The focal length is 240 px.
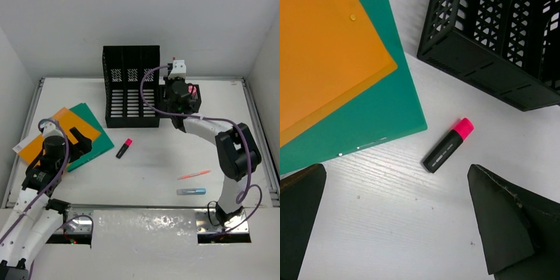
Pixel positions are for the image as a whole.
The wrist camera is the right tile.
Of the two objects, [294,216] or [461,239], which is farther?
[461,239]

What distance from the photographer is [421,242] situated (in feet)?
1.12

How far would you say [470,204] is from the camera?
0.39 m

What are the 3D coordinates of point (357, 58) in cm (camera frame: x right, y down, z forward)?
(-8.1, -10.5, 30.5)

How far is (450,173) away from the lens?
1.238 ft

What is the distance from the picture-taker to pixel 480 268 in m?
0.39

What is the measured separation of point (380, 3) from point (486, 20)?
215 millimetres

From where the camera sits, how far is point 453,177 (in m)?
0.38

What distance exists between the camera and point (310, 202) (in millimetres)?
123

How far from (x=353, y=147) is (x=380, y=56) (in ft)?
0.43

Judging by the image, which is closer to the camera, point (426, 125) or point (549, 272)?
point (549, 272)

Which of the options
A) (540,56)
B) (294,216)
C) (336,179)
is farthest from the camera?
(540,56)

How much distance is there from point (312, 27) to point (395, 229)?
0.28m

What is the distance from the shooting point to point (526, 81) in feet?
1.22

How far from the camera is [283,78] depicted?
0.845 feet

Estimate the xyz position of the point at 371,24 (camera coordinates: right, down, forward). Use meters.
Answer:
(-0.065, -0.155, 0.320)

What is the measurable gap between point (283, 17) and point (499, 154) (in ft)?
1.25
